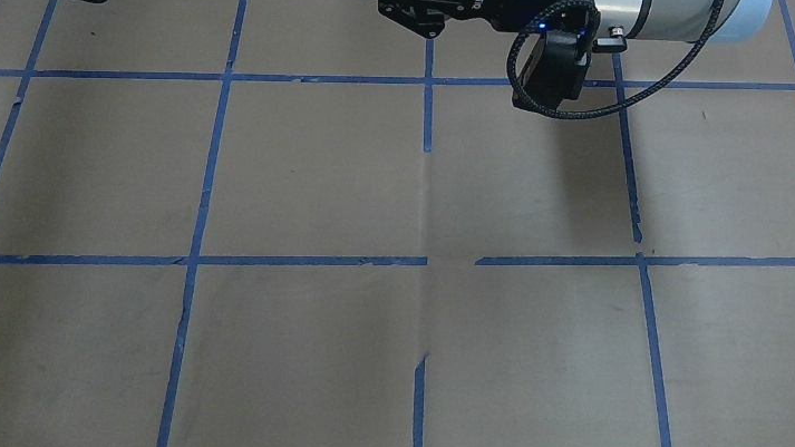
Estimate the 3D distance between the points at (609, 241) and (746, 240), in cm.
15.7
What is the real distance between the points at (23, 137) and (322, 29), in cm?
36.9
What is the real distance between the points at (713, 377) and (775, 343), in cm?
8.3
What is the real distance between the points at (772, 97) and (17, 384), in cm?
90.3
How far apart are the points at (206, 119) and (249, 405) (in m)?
0.344
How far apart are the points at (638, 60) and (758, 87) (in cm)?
15.6
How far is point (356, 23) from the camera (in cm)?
100.6
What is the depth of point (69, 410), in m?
0.760
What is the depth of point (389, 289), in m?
0.833
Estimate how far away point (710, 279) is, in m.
0.858
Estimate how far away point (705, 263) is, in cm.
86.6
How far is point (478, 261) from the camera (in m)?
0.856
